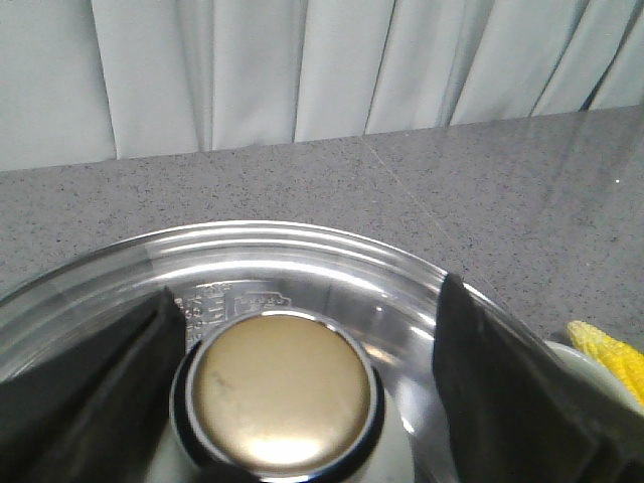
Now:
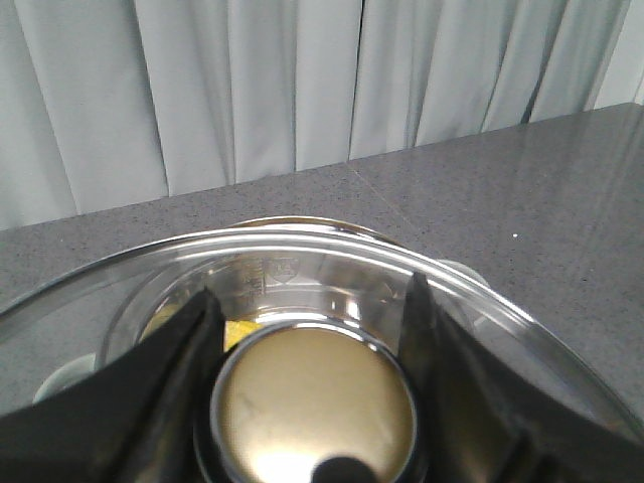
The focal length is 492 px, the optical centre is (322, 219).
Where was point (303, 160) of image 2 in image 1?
[305, 129]
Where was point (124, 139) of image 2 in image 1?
[49, 70]
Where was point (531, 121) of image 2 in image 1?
[593, 108]
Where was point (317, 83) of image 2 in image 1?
[336, 22]
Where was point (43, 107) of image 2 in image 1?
out of view
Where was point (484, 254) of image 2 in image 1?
[548, 289]
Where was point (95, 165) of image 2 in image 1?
[4, 104]
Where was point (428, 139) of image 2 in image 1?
[467, 118]
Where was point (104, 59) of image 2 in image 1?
out of view
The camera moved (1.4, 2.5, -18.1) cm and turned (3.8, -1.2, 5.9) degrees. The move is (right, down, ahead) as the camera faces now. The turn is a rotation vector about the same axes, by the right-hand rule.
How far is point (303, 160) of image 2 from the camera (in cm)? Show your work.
In image 1: (305, 129)
Lens distortion: small
Without the rotation = (305, 129) rotated by (-3.8, 1.2, -5.9) degrees = (308, 164)
Shift in x = 308 - 303 = 5 px, too small to triangulate
Estimated depth ~ 75.2 cm
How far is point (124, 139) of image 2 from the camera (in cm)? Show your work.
In image 1: (49, 70)
Lens distortion: small
Without the rotation = (49, 70) rotated by (-3.8, 1.2, -5.9) degrees = (55, 134)
Shift in x = 55 - 124 = -69 px
Pixels from centre = 55 - 322 = -267 px
Depth = (focal length * move right - pixels from centre * move ahead) / shift = (492 * 1.4 - (-267) * (-18.1)) / (-69) = (688.8 - 4832.7) / (-69) = -4143.9 / (-69) = 60.1 cm
